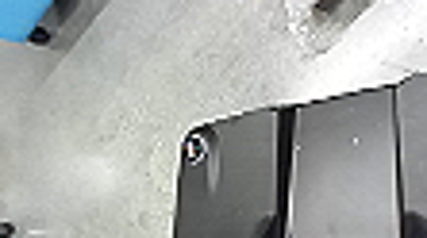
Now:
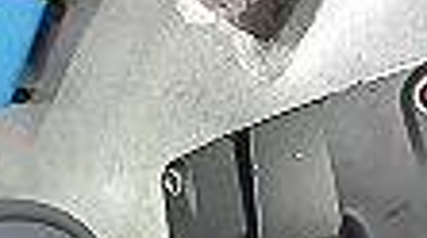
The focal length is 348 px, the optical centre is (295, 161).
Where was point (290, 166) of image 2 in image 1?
[343, 152]
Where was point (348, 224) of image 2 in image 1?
[413, 223]
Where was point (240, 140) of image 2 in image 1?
[286, 114]
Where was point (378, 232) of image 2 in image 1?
out of view
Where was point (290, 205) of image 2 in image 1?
[333, 195]
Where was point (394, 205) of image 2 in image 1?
out of view
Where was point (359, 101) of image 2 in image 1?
out of view
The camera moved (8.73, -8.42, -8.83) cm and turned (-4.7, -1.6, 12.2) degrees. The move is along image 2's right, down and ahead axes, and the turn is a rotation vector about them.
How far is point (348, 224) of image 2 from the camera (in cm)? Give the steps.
In image 1: (413, 223)
Lens distortion: small
Without the rotation = (413, 223) rotated by (4.7, 1.6, -12.2) degrees = (430, 167)
Parallax in x = 430 - 348 = 82 px
Pixels from centre = 430 - 295 = 135 px
Depth = (focal length * move right - pixels from centre * move ahead) / parallax = (348 * 8.73 - 135 * (-8.83)) / 82 = (3038.04 - (-1192.05)) / 82 = 4230.09 / 82 = 51.6 cm
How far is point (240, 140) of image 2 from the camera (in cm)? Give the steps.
In image 1: (286, 114)
Lens distortion: small
Without the rotation = (286, 114) rotated by (4.7, 1.6, -12.2) degrees = (283, 87)
Parallax in y = 87 - 140 = -53 px
Pixels from centre = 87 - 161 = -74 px
Depth = (focal length * move down - pixels from centre * move ahead) / parallax = (348 * (-8.42) - (-74) * (-8.83)) / (-53) = (-2930.16 - 653.42) / (-53) = -3583.58 / (-53) = 67.6 cm
